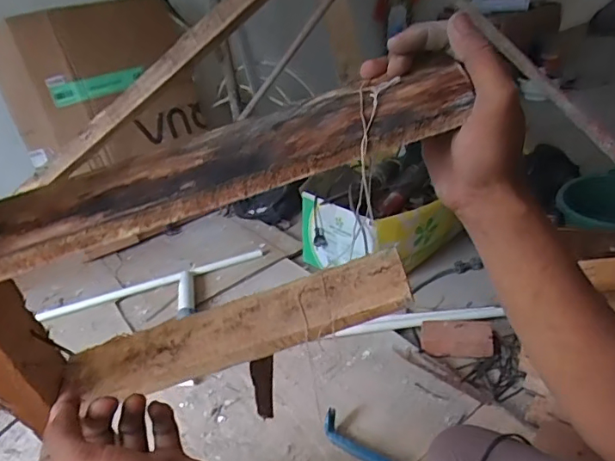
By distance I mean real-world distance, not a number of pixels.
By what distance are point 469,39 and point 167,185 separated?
20.4 cm

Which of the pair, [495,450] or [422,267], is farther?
[422,267]

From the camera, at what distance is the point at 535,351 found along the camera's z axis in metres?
0.363

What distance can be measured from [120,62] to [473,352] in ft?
4.412

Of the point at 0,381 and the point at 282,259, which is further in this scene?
the point at 282,259

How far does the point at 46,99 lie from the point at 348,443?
1346mm

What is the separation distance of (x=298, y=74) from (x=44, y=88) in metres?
0.788

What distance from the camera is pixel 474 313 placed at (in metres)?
1.197

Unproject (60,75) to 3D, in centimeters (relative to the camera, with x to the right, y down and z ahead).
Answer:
(-72.9, -46.0, 154.1)

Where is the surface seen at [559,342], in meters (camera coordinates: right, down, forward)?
(0.179, 0.080, 0.355)

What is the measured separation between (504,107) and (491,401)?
862 millimetres

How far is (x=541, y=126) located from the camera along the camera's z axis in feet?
4.286

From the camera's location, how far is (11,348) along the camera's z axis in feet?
1.293

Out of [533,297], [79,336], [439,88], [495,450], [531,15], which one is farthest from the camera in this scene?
[531,15]

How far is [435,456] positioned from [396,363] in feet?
1.398

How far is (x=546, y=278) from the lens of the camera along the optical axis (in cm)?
33.4

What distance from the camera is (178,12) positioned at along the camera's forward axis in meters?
1.606

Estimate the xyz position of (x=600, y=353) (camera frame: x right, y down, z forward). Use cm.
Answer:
(20.8, 8.7, 35.2)

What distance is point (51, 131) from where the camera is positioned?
1.648m

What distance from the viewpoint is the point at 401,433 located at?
3.207 feet

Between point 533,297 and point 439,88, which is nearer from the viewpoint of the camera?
point 439,88

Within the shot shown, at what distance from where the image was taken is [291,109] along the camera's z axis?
1.106ft

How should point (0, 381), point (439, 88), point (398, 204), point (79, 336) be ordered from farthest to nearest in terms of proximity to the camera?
point (398, 204)
point (79, 336)
point (0, 381)
point (439, 88)
